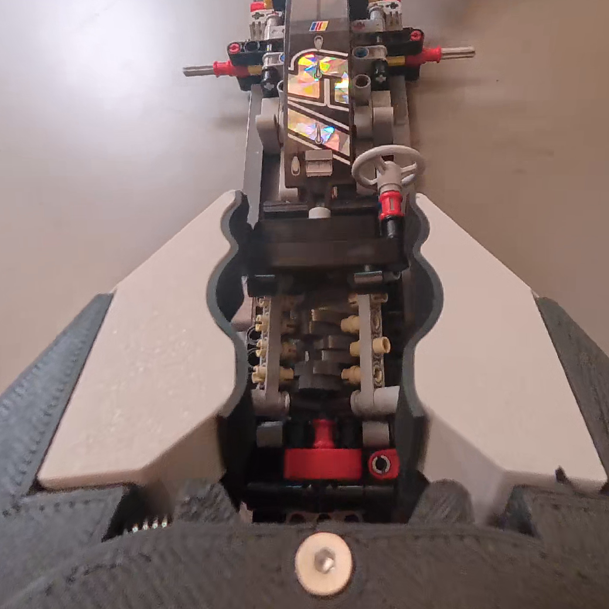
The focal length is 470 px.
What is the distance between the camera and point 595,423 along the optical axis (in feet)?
0.231

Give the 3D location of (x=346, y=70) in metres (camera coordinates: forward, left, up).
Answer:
(0.143, -0.014, 0.077)

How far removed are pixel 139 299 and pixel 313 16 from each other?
0.403ft

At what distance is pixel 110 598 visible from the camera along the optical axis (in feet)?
0.174

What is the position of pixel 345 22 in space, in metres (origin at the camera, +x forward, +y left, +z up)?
(0.151, -0.015, 0.099)

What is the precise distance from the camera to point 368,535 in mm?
56

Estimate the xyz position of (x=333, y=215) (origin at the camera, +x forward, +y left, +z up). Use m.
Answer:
(0.136, -0.009, 0.028)

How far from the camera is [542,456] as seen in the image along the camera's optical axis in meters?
0.067

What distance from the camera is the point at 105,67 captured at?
0.242 meters

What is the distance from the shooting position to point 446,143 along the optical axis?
0.664 feet

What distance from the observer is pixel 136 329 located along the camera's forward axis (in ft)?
0.288

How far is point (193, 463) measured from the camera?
72mm

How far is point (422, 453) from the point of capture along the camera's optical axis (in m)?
0.076
